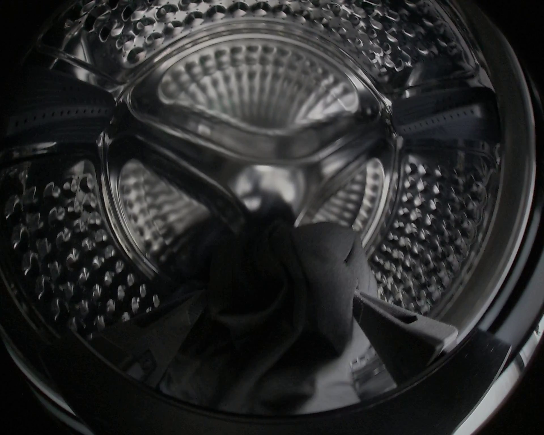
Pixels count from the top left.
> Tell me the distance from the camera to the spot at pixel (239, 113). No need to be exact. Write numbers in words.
Five inches.
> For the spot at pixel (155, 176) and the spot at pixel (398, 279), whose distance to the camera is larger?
The spot at pixel (398, 279).
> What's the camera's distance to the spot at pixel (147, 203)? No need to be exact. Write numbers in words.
Six inches.
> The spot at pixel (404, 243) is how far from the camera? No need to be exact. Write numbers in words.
Eight inches.
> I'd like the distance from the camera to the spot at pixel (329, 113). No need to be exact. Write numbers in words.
Six inches.
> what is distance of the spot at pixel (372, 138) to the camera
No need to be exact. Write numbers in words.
Seven inches.
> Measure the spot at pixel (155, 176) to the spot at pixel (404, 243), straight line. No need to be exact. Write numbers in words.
Fifteen inches.
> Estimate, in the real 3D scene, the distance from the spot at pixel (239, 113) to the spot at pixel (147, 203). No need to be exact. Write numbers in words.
Six inches.
